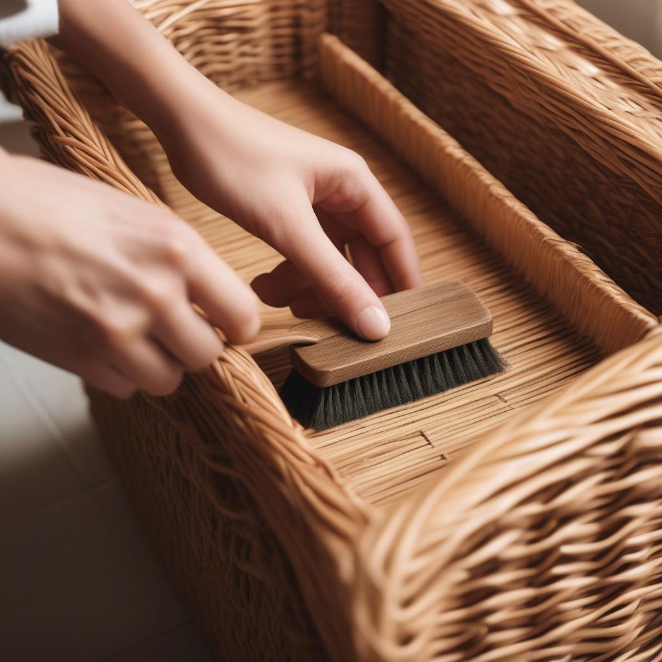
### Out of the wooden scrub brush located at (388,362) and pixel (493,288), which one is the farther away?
pixel (493,288)

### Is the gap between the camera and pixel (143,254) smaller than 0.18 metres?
nope

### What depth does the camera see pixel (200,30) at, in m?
~0.689 metres

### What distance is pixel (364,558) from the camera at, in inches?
~14.5 inches

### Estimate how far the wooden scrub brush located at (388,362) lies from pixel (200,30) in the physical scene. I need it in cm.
~30.1 centimetres

